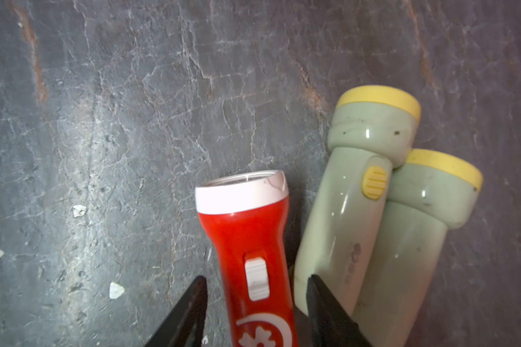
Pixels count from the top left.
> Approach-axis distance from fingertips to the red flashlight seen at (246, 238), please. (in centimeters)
0.8 cm
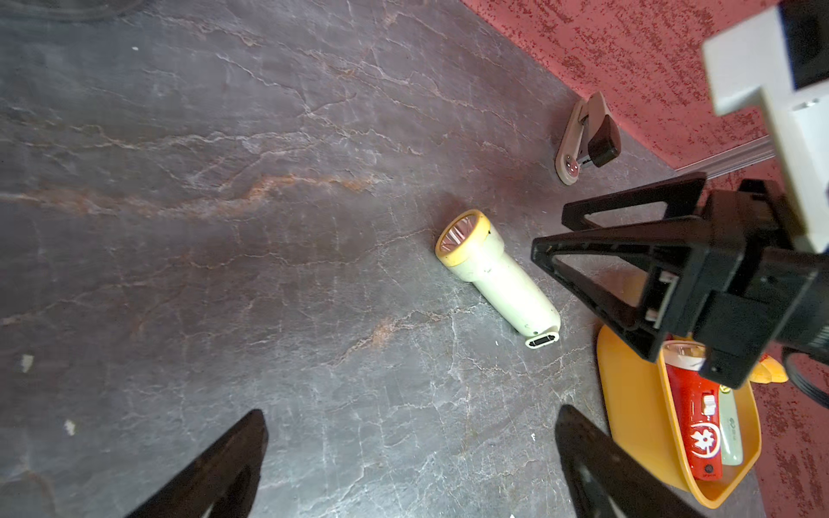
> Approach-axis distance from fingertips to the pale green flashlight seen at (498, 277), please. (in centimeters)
12.3 cm
